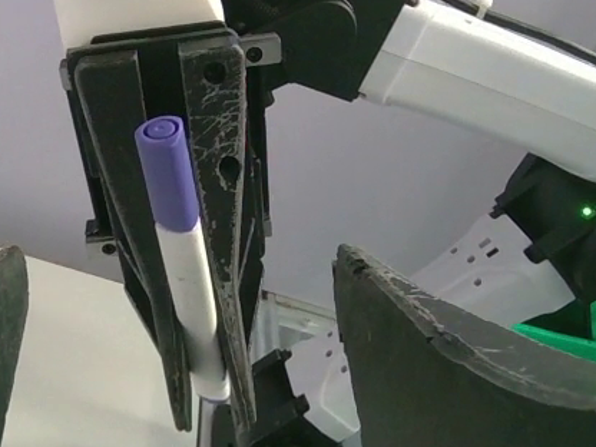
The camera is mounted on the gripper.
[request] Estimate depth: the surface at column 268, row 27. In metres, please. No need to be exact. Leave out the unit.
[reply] 0.28
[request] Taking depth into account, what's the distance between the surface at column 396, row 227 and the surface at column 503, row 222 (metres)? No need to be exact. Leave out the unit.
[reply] 0.36
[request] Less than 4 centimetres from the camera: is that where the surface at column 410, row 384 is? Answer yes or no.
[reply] no
